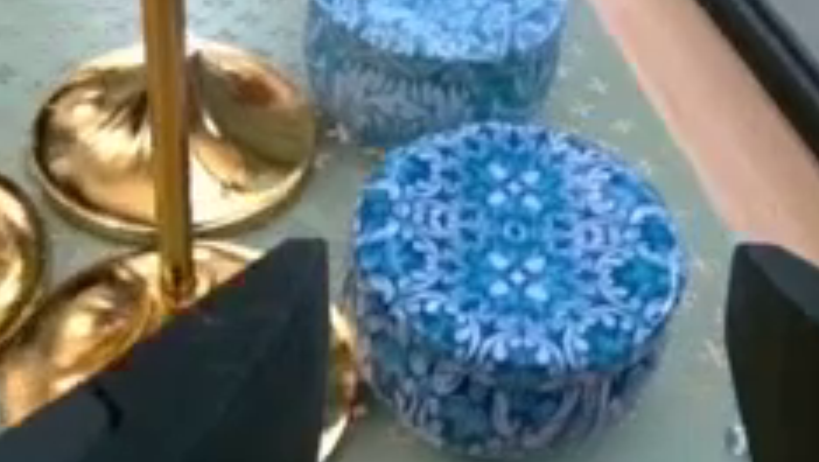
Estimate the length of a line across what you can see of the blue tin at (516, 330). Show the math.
Physical size ≈ 6.5 cm
Opposite edges: (516, 124), (516, 456)
Size in the image = 456 - 124 = 332 px
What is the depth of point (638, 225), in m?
0.210
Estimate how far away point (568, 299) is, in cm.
19.6
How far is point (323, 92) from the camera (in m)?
0.275
